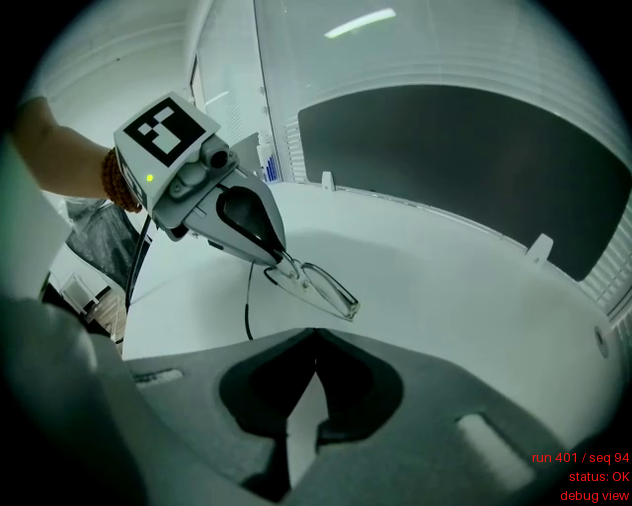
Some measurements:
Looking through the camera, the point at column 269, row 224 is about 16 centimeters away.
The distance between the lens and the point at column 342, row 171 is 39 centimeters.
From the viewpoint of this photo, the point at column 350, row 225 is 28 centimeters away.
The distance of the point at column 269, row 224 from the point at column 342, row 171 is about 32 centimeters.
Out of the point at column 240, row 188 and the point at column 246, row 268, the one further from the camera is the point at column 246, row 268.
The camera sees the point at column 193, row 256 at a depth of 28 centimeters.
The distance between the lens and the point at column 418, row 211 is 29 centimeters.
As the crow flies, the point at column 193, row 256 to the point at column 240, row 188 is 26 centimeters.
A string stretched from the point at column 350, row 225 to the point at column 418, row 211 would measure 17 centimeters.
